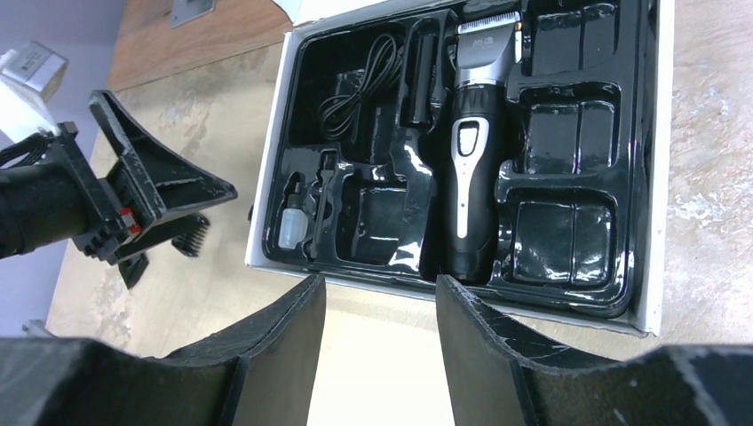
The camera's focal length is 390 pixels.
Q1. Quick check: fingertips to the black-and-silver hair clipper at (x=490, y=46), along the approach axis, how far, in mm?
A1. Estimated 169 millimetres.

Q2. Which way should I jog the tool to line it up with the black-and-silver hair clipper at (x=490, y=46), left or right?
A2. right

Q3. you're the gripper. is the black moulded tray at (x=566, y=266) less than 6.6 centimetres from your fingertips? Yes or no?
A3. no

